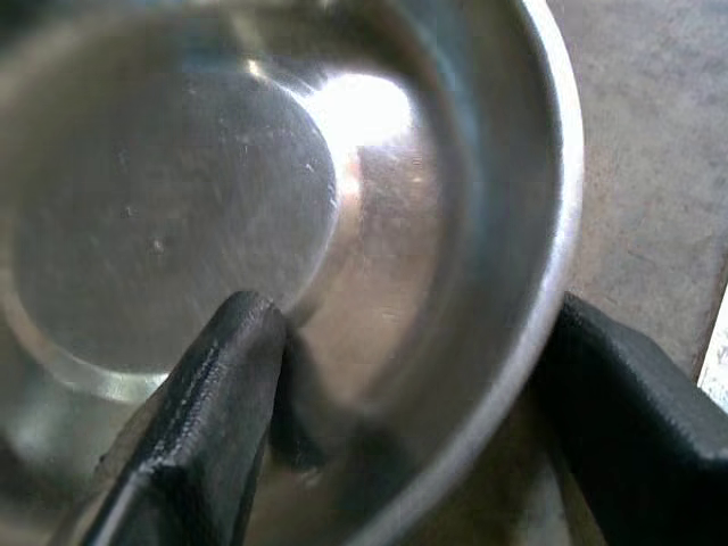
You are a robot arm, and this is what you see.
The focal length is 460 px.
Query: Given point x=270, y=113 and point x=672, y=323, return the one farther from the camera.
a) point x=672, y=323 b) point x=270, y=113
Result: b)
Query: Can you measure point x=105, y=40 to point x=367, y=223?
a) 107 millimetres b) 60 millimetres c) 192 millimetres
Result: a)
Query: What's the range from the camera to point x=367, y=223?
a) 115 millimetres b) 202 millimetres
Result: a)
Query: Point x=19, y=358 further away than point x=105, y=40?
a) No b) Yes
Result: a)
